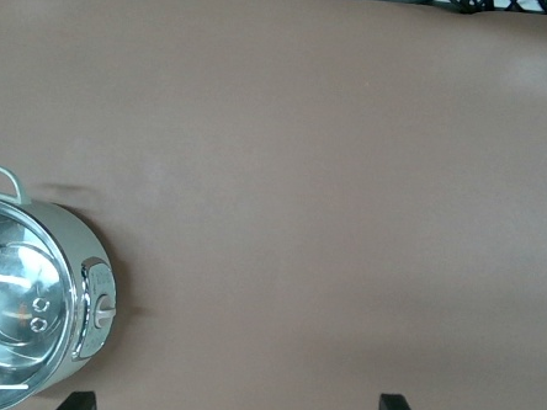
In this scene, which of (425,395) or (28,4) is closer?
(425,395)

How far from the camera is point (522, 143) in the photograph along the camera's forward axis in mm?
648

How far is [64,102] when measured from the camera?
66.4 cm

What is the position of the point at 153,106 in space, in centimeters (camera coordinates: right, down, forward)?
(-16.5, -13.4, 66.1)

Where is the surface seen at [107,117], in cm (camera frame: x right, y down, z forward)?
(-22.8, -11.9, 66.1)

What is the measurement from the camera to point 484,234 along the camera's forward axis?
639mm

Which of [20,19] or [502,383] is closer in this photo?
[502,383]

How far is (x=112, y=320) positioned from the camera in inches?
25.35

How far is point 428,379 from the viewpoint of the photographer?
62.4cm

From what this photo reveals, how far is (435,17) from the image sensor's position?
0.664 meters

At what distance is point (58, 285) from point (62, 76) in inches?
11.56

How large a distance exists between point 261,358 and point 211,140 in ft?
0.994

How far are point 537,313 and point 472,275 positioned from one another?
0.330 ft

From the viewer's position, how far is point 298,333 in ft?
2.076

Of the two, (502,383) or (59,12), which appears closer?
(502,383)

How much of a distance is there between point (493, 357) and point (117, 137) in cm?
58.9

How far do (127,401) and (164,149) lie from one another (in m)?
0.349

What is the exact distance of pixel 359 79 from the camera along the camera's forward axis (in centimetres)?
65.9

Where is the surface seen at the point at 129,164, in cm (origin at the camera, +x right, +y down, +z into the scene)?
(-19.7, -5.5, 65.6)

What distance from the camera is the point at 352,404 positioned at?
62.3cm

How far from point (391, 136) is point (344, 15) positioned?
17.6cm
